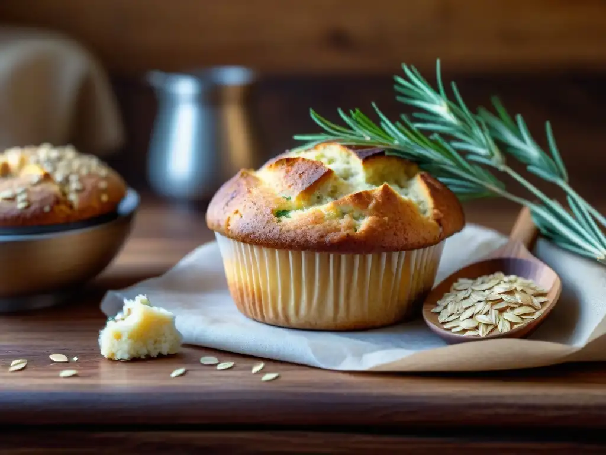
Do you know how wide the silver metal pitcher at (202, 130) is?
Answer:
Around 0.068 meters.
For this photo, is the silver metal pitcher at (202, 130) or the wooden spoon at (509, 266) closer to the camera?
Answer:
The wooden spoon.
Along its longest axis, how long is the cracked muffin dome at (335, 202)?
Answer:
Around 0.082 meters.
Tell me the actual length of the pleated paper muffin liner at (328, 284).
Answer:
Around 0.067 meters.
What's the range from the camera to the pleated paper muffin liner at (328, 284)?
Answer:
Around 0.364 meters.
